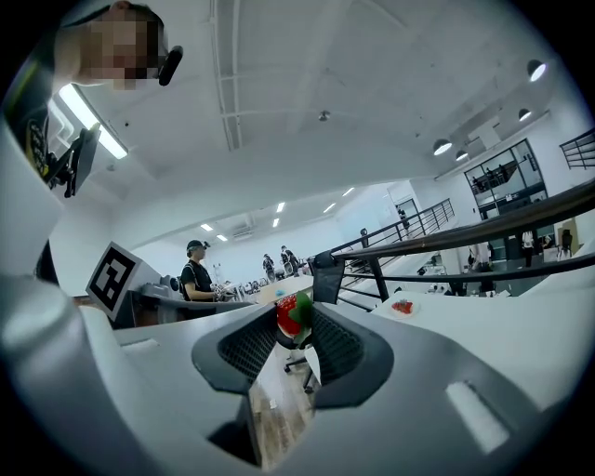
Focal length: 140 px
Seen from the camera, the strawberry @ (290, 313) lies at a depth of 9.5 centimeters.
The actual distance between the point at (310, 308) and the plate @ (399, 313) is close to 63.4 centimeters.
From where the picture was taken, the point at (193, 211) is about 206.3 centimeters away.
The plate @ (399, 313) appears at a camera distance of 47.5 centimeters.
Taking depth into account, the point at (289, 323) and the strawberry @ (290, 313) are 0.9 centimeters apart.
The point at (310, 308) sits 9.8 centimeters from the camera.
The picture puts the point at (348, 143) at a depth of 294.3 centimeters.
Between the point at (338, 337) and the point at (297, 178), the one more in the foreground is the point at (338, 337).
